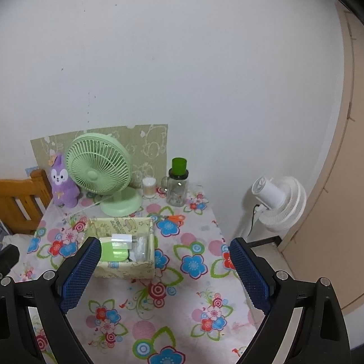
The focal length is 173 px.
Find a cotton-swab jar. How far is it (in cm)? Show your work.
Location: (149, 186)
Edge pixels: (149, 177), (149, 197)
Span in pixels = 197 − 177 = 20 px
Actual span ≈ 8.3 cm
Distance = focal length × actual span ÷ span in pixels = 173 × 8.3 ÷ 20 = 71.8 cm
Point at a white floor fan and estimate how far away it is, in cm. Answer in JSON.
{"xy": [278, 202], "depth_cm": 66.9}
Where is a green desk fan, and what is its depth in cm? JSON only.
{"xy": [99, 168], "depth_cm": 44.5}
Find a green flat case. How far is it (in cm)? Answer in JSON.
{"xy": [113, 251], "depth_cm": 44.9}
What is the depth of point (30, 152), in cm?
58.1
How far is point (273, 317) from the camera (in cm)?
4.5
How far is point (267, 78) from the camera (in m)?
0.511
